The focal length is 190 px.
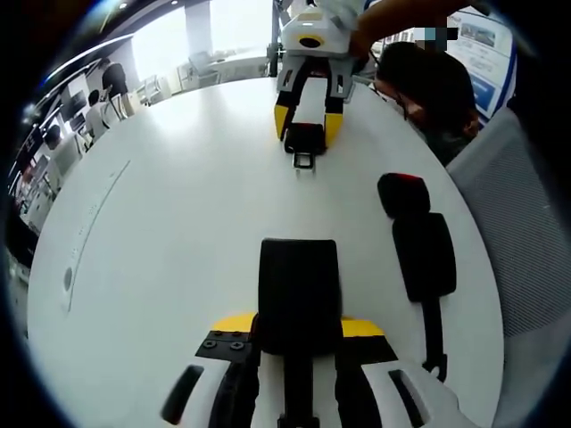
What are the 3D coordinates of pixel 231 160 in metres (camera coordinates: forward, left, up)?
(0.215, 0.078, 0.082)

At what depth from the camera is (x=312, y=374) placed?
96mm

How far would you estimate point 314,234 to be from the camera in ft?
0.52

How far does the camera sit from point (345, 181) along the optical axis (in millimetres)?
195

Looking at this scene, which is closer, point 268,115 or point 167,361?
point 167,361

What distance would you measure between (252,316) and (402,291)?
0.383ft

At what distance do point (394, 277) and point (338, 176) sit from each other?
12.0cm

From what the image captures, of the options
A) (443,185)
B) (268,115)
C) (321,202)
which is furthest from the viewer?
(268,115)

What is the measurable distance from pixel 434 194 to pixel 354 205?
0.407ft

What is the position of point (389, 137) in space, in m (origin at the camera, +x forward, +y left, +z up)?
(0.259, -0.157, 0.148)

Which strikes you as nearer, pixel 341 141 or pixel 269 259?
pixel 269 259

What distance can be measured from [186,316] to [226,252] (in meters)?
0.06

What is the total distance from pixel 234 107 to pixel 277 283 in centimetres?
37.8

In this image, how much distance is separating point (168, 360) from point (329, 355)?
125 mm

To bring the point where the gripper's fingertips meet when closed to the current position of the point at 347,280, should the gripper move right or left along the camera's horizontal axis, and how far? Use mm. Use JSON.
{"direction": "right", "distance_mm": 37}

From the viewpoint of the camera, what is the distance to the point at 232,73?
1342mm

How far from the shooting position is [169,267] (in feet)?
0.46

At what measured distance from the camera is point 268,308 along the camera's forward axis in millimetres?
96

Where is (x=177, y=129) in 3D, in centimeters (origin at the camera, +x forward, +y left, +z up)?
(28.7, 23.5, 19.5)

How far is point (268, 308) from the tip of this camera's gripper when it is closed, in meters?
0.03

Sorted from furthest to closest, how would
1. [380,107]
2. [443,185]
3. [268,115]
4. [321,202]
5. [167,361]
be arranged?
[380,107]
[268,115]
[443,185]
[321,202]
[167,361]

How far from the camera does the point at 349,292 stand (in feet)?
0.43

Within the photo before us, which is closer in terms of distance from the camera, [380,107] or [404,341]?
[404,341]

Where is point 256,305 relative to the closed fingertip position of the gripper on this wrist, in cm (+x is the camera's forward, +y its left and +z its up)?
(1.1, 3.1, 0.2)

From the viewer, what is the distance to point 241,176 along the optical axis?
7.81 inches

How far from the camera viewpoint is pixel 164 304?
121mm

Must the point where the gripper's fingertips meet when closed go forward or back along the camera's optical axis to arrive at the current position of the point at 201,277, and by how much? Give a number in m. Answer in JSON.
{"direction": "forward", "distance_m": 0.020}
